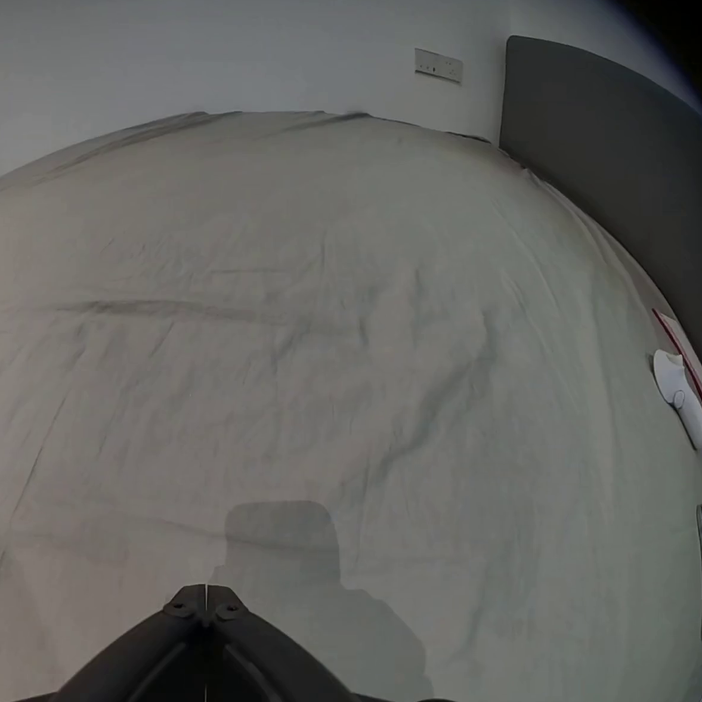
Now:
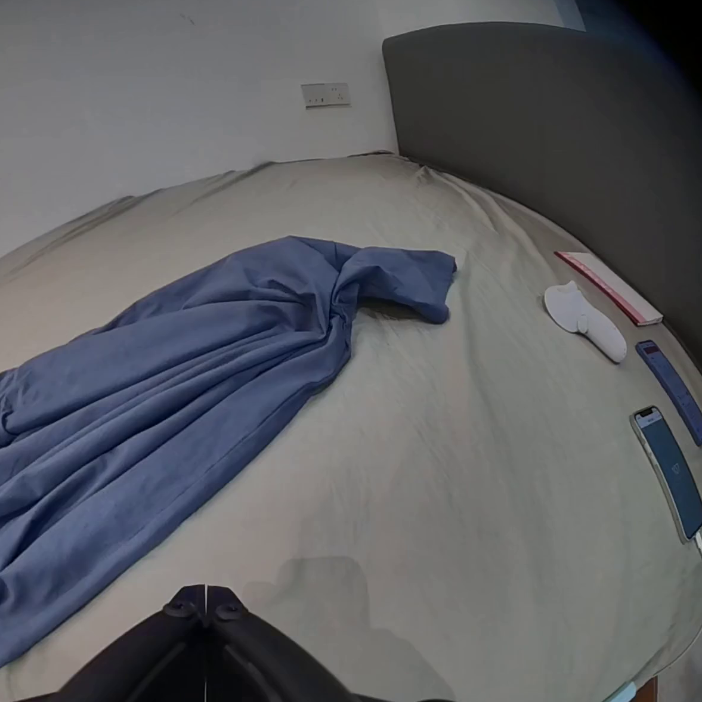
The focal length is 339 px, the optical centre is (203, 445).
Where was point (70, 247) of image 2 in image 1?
[132, 151]
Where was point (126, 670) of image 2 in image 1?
on the gripper
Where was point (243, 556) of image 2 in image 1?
[414, 606]
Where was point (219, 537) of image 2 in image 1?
[388, 576]
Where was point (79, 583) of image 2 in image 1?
hidden
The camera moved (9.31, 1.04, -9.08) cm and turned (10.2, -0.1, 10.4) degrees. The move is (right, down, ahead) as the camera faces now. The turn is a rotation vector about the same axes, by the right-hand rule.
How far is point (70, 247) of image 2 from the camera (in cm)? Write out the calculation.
Match in image 1: (132, 151)
Lens distortion: too large to triangulate
Estimated depth ≈ 81.3 cm
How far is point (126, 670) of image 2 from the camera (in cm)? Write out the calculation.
Match in image 1: it moves with the camera, so can't triangulate
Estimated depth ≈ 6.3 cm
